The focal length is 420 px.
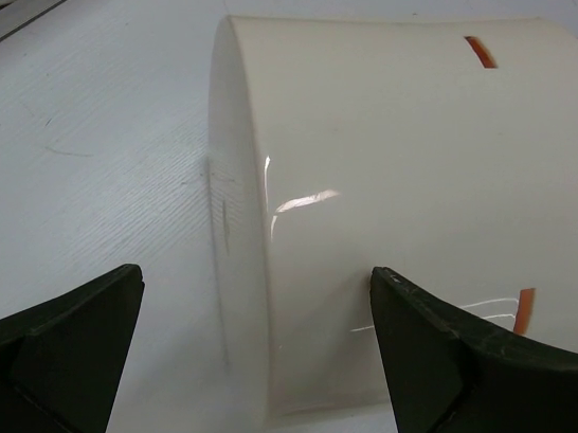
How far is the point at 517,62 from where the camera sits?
0.188 metres

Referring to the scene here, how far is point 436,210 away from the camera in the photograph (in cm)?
16.0

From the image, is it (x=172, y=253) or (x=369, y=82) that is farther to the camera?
(x=172, y=253)

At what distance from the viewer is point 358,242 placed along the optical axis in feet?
0.490

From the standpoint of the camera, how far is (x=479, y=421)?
7.2 cm

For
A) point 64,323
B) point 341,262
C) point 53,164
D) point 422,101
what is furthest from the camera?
point 53,164

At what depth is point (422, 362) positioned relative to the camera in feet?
0.321

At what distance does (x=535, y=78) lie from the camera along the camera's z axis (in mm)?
186

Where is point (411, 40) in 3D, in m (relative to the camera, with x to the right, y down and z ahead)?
(0.053, -0.076, 0.184)

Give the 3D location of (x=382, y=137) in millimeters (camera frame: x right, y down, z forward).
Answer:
(35, -30, 159)

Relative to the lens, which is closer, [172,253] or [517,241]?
[517,241]

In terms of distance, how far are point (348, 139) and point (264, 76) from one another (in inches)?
1.54

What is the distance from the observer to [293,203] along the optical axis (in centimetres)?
14.3

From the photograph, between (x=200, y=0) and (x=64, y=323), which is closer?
(x=64, y=323)

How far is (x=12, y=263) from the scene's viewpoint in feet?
1.108

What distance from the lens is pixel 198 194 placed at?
38.7cm

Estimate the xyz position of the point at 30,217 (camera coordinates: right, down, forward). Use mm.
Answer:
(-224, 1, 347)

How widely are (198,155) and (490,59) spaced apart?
0.270 meters

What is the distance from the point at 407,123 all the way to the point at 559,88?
78mm

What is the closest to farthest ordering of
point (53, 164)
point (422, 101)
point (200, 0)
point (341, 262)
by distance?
1. point (341, 262)
2. point (422, 101)
3. point (53, 164)
4. point (200, 0)

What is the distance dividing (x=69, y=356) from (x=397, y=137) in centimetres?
13.0

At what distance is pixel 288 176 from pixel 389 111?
50 millimetres

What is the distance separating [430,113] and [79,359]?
0.486 ft
